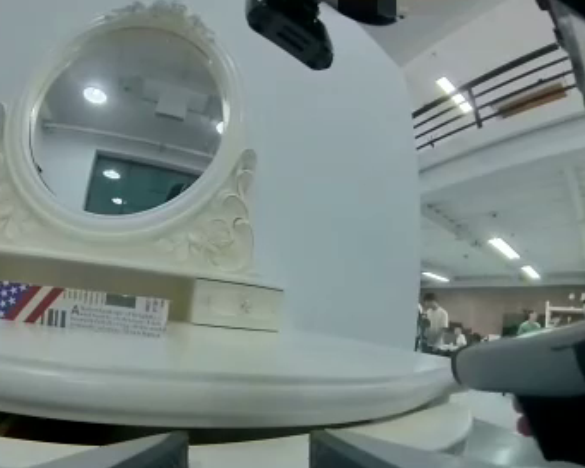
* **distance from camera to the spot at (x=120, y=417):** 8.6 centimetres
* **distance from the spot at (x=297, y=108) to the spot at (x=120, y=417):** 87.2 centimetres
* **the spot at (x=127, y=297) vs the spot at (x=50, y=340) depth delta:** 7.8 centimetres
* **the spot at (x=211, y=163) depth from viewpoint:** 58.1 centimetres
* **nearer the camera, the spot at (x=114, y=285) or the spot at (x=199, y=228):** The spot at (x=114, y=285)
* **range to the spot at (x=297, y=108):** 81.2 centimetres
